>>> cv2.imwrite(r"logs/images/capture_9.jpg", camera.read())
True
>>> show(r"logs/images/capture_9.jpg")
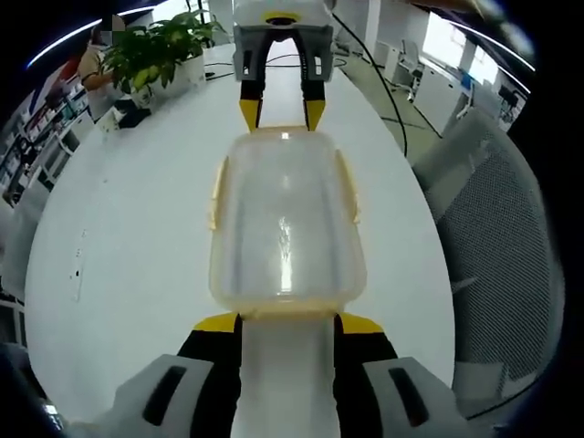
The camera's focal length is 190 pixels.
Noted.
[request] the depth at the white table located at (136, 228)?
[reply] 0.216 metres
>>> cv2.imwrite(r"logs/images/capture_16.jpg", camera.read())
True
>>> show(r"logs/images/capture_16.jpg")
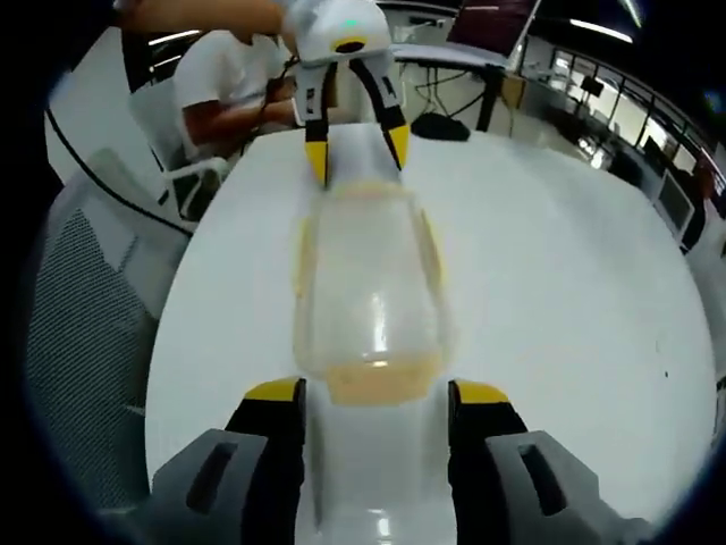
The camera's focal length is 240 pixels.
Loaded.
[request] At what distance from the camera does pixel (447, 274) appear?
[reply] 0.188 metres
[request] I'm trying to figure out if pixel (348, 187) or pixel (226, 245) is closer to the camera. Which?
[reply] pixel (226, 245)
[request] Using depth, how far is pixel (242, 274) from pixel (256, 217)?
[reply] 0.073 metres
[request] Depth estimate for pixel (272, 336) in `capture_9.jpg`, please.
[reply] 0.163 metres
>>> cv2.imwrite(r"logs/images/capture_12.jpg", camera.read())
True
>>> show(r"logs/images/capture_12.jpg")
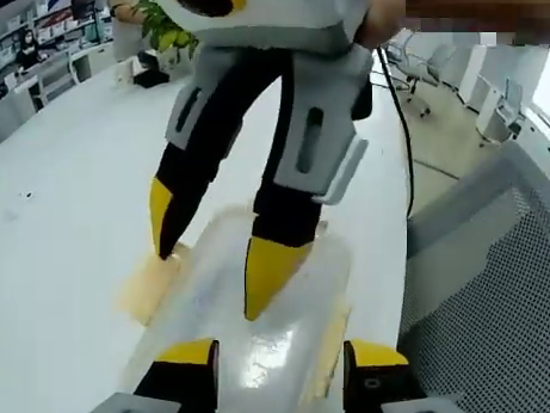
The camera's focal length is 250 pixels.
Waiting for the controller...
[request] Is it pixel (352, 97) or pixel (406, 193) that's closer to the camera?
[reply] pixel (352, 97)
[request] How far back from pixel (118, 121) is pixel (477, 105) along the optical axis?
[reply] 2.620 metres
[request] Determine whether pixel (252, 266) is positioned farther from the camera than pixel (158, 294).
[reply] no
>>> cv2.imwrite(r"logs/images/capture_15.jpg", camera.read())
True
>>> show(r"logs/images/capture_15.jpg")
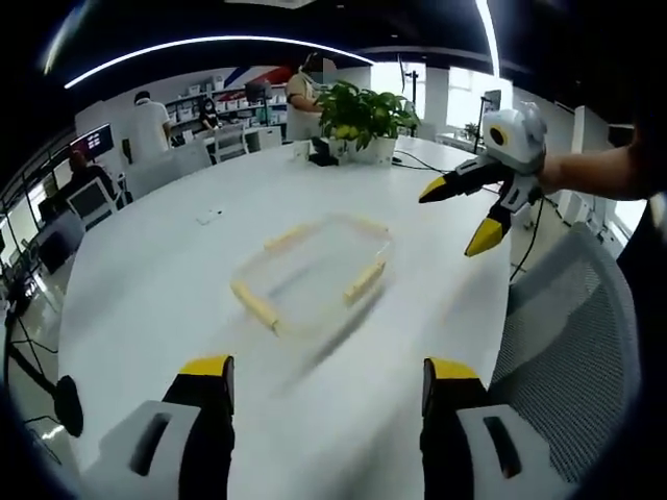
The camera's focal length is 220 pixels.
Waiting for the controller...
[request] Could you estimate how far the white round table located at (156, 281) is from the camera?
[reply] 0.289 metres
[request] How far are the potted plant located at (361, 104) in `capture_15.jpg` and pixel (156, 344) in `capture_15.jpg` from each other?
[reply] 0.828 metres
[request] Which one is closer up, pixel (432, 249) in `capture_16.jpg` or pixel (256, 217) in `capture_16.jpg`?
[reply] pixel (432, 249) in `capture_16.jpg`
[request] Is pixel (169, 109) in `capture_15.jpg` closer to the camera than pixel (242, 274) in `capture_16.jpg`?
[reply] no
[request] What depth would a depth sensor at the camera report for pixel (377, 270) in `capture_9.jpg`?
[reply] 0.193 metres
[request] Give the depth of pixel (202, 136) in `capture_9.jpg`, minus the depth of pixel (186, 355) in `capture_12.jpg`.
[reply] 0.223 metres
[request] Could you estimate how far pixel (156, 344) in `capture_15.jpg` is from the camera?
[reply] 0.200 metres
